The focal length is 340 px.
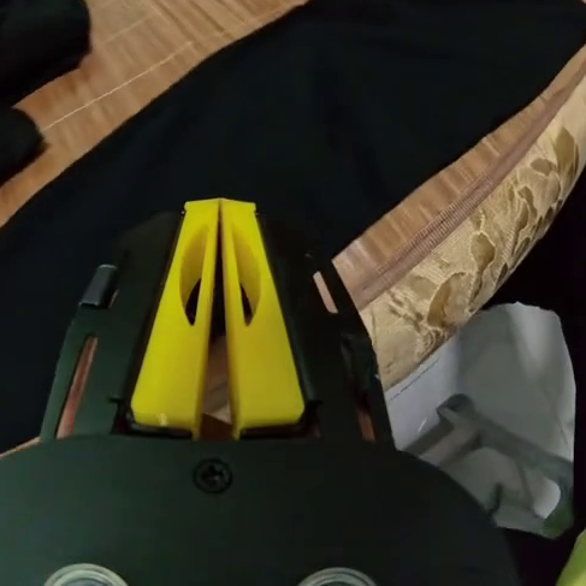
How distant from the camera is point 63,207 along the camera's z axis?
0.210 metres

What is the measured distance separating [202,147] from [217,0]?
0.199 m

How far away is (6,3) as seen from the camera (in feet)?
0.568

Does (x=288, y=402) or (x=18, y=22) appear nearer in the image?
(x=288, y=402)

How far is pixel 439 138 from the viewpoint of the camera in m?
0.250

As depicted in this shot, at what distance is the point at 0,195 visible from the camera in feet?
0.673

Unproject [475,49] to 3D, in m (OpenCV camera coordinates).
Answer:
(0.210, -0.233, 0.275)

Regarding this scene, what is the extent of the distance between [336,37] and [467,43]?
15.4 cm

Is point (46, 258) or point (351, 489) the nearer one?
point (351, 489)

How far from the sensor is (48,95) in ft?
0.731

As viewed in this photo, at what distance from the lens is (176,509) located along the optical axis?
0.048 metres

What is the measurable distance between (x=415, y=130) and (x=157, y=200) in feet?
0.690

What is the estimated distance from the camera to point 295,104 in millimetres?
234

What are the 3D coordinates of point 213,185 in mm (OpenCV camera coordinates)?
(-55, -74, 225)

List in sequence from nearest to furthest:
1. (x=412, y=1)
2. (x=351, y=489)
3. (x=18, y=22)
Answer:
1. (x=351, y=489)
2. (x=18, y=22)
3. (x=412, y=1)

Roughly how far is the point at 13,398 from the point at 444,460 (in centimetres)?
78.5

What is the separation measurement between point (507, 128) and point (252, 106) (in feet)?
0.810

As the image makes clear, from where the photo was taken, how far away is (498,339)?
92.3 centimetres

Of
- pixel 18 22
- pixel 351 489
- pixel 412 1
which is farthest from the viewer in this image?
pixel 412 1

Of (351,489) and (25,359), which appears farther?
(25,359)

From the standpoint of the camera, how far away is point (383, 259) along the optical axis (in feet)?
0.791

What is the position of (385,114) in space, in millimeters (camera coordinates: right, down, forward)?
(80, -136, 245)

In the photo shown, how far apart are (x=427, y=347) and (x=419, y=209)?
10.7 centimetres
